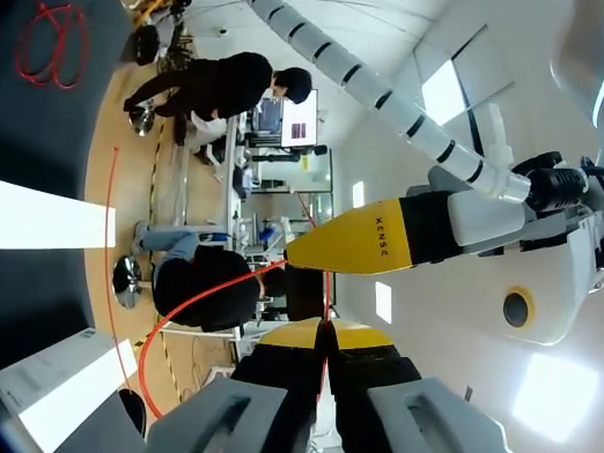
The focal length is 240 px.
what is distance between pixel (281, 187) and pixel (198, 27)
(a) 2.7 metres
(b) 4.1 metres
(b)

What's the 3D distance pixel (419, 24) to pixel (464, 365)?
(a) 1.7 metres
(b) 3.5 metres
(b)

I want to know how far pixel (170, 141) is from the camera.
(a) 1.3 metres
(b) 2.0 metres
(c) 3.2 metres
(b)

